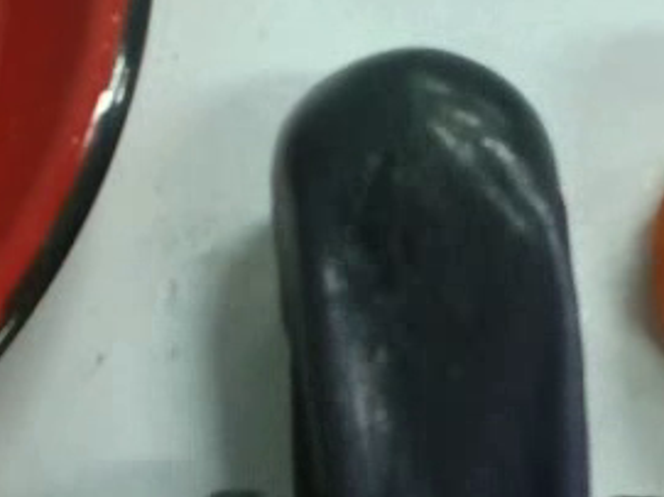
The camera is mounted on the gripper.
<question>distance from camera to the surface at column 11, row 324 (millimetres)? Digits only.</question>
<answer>199</answer>
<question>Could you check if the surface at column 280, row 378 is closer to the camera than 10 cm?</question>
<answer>No</answer>
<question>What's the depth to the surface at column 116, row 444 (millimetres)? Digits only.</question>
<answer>225</answer>
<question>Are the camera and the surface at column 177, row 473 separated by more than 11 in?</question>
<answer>No</answer>
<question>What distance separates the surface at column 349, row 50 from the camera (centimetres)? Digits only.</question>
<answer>25.7</answer>
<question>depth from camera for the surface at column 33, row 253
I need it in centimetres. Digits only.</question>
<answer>20.1</answer>
